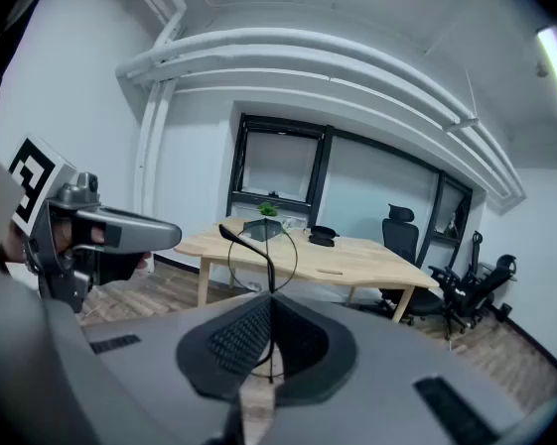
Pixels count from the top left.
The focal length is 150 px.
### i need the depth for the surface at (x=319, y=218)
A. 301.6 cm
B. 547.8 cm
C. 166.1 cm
C

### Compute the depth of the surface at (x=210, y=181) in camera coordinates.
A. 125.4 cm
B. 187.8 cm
A

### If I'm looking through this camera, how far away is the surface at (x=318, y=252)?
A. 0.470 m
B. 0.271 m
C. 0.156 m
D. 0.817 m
D

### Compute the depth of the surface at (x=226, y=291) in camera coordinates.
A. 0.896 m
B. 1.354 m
B

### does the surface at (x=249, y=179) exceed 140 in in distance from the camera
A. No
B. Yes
A

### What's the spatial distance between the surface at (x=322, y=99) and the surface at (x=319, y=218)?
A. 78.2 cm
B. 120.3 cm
B

